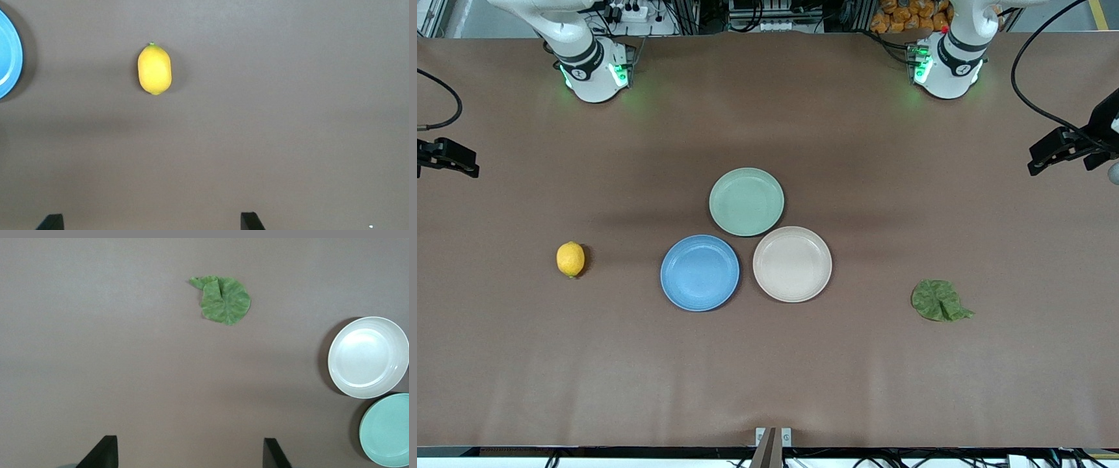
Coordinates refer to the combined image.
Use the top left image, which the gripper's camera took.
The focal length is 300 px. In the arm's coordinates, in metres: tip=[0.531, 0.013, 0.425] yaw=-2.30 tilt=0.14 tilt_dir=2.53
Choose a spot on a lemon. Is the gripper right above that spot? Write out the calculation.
Lemon: pixel (154, 70)
Spot straight below the gripper: (161, 88)
Error right in the picture ≈ -0.009 m
Error up in the picture ≈ 0.033 m
Picture right, in the arm's axes = (cos(yaw), sin(yaw)) = (cos(-2.30), sin(-2.30)) = (-0.666, -0.746)
Picture up, in the arm's axes = (-sin(yaw), cos(yaw)) = (0.746, -0.666)
Move = error right · picture right + error up · picture up = -0.009 · (-0.666, -0.746) + 0.033 · (0.746, -0.666) = (0.031, -0.015) m
Goal = tip + move = (0.531, 0.013) + (0.031, -0.015) = (0.562, -0.002) m
Length of the move = √(0.031² + (-0.015)²) = 0.034 m
Lined up (within 0.02 m)? 0.034 ≥ 0.02, so no
